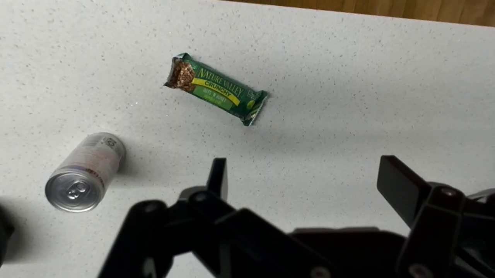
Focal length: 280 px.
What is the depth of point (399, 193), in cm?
13.9
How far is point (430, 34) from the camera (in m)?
0.40
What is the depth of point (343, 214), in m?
0.51
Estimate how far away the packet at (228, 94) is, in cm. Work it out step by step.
Real size ≈ 13.1 cm
Opposite edges: (171, 67), (260, 110)
Size in the image = sqrt((260 - 171)^2 + (110 - 67)^2) = 99 px
Distance from the camera = focal length * real size / size in the image = 280 * 13.1 / 99 = 37.1 cm
